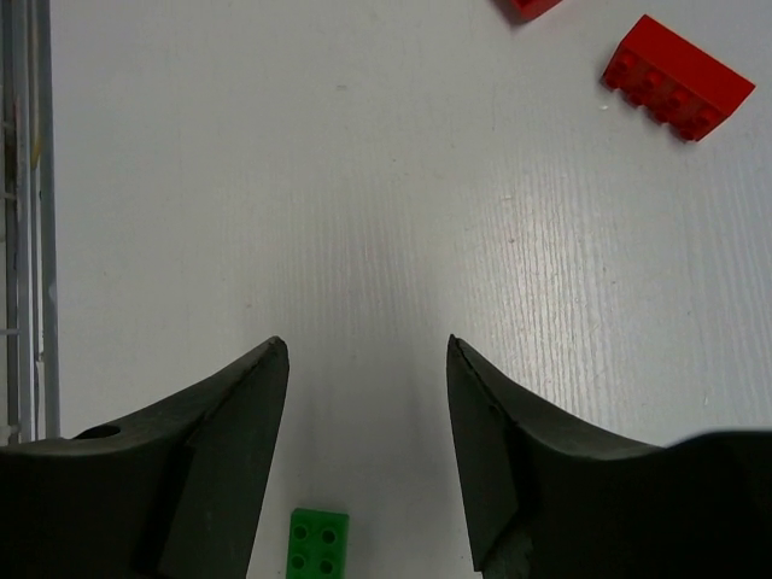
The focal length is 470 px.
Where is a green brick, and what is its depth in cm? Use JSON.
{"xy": [317, 533], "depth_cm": 25.8}
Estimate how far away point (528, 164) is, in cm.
26.6
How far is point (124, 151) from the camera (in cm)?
30.8
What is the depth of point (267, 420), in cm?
12.9
